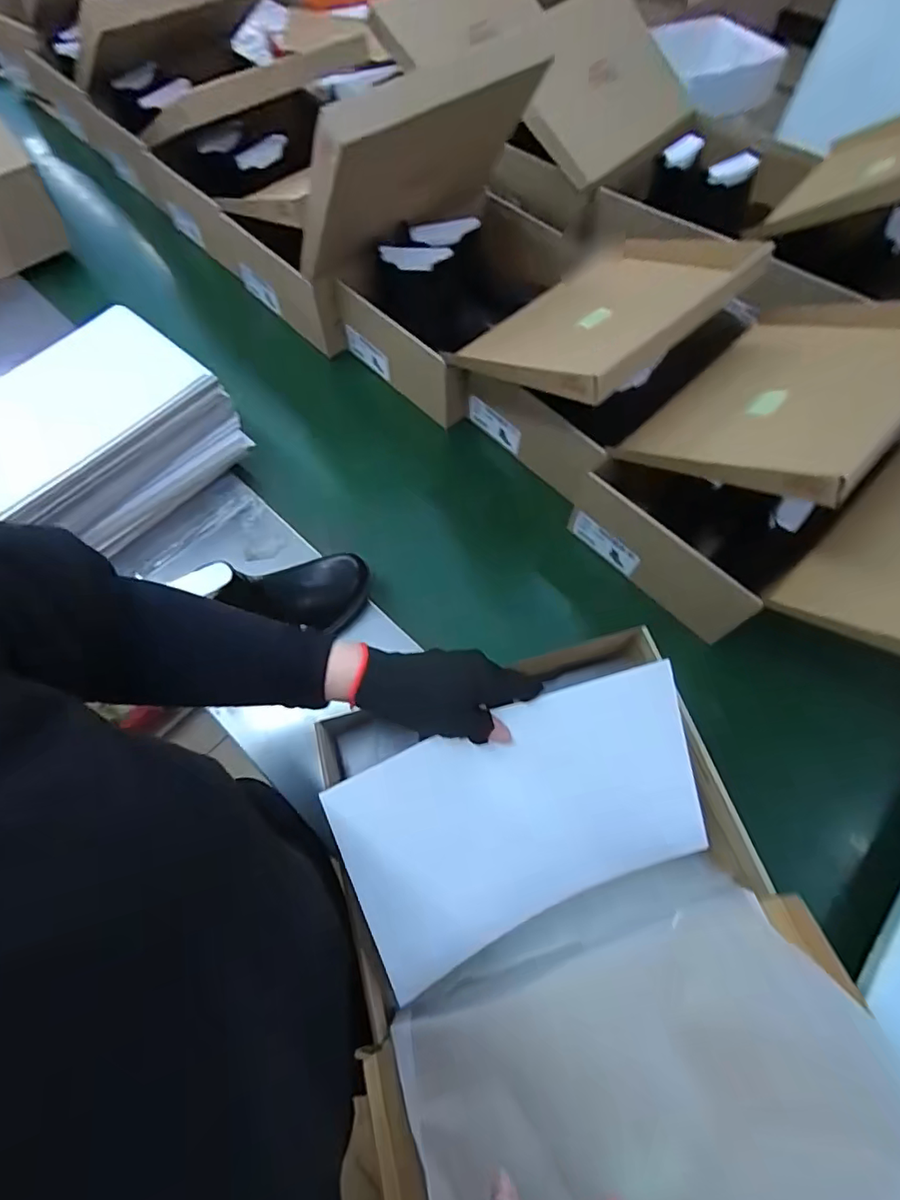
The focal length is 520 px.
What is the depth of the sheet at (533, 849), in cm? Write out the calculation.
Edges: (356, 900), (685, 736)
True size ≈ 30.3 cm
Size in pixels = sqrt((685 - 356)^2 + (900 - 736)^2) = 368 px
Distance from the camera = focal length * true size / size in pixels = 520 * 30.3 / 368 = 42.8 cm
